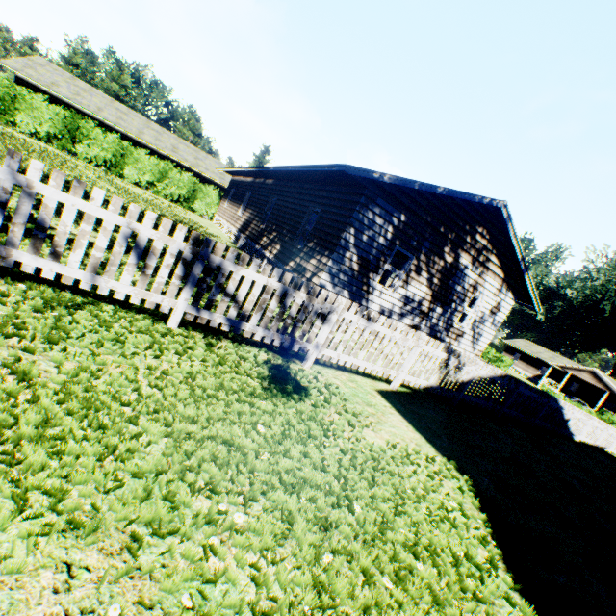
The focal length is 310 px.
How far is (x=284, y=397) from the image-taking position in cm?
412

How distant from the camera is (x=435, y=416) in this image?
6582mm

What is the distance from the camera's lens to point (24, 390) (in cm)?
236

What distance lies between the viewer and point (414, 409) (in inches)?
250

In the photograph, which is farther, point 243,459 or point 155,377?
point 155,377

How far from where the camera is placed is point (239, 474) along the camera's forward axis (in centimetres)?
249

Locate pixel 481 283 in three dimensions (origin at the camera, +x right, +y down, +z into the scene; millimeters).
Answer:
(7381, -1043, 13086)

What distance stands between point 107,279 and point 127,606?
346cm

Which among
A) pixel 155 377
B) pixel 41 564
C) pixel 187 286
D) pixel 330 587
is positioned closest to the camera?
pixel 41 564

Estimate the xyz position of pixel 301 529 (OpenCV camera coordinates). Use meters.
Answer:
(-0.05, 1.69, 2.35)

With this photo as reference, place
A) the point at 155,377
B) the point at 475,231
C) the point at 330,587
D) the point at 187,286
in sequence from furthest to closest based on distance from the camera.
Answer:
the point at 475,231, the point at 187,286, the point at 155,377, the point at 330,587

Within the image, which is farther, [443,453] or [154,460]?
[443,453]

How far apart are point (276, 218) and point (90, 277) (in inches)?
449

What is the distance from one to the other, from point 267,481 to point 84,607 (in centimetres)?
137

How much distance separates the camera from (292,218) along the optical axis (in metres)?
13.1

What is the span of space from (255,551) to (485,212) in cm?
1298

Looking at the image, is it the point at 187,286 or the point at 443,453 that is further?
the point at 443,453

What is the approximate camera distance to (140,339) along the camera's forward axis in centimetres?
376

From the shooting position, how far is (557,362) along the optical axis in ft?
182

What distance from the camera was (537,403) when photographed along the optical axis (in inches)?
413

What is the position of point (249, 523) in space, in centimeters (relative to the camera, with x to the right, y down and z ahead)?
(-41, 151, 217)

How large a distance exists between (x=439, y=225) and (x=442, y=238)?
0.52 meters

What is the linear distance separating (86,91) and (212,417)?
114 feet
